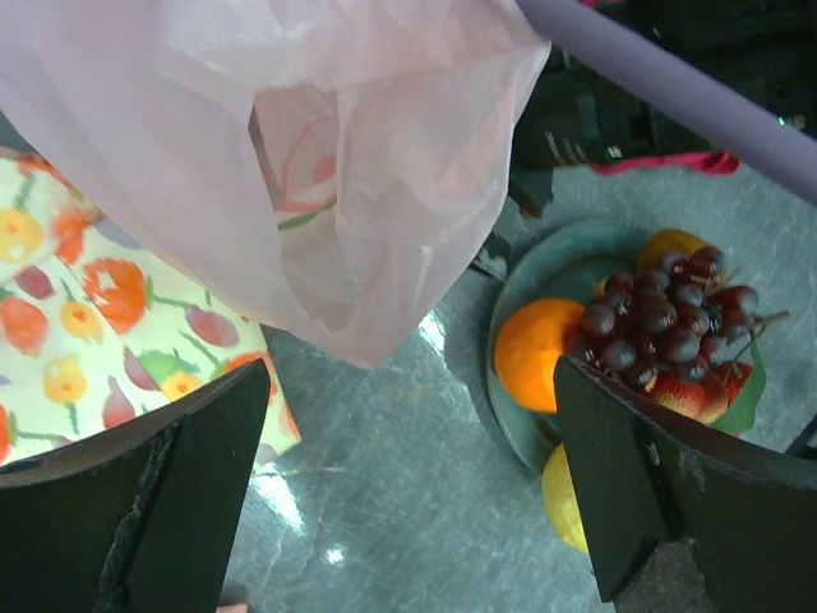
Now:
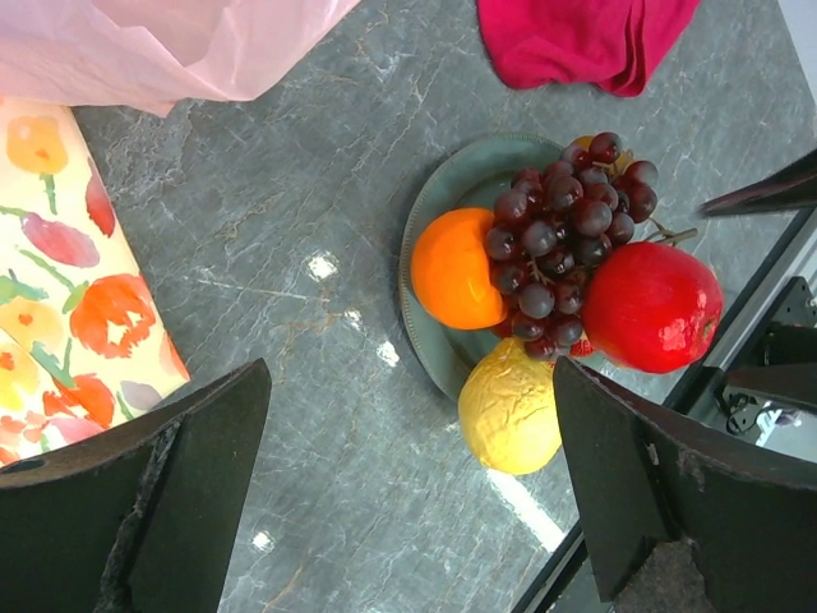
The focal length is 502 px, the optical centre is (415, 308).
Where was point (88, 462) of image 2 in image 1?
on the gripper
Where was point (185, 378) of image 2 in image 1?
[297, 439]
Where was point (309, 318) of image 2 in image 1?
[404, 388]
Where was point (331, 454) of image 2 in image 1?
[417, 512]
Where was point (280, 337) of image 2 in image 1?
[378, 405]
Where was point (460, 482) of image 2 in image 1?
[537, 548]
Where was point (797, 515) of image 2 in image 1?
on the gripper
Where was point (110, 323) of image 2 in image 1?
hidden
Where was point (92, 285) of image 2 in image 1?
[231, 361]
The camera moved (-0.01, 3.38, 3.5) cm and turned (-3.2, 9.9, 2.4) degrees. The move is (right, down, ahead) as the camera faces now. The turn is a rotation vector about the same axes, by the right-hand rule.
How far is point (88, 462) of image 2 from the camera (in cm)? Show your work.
Same point in image 1: it moves with the camera, so can't triangulate
Depth ~ 7.3 cm
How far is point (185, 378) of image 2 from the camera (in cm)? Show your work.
Same point in image 1: (297, 439)
Lens distortion: small
Without the rotation = (297, 439) rotated by (3.2, -9.9, -2.4) degrees = (208, 423)
Disparity in y = 423 - 378 = 45 px
Pixels from centre = 423 - 308 = 115 px
Depth = (focal length * move down - pixels from centre * move ahead) / disparity = (502 * 3.38 - 115 * 3.5) / 45 = (1696.76 - 402.5) / 45 = 1294.26 / 45 = 28.8 cm
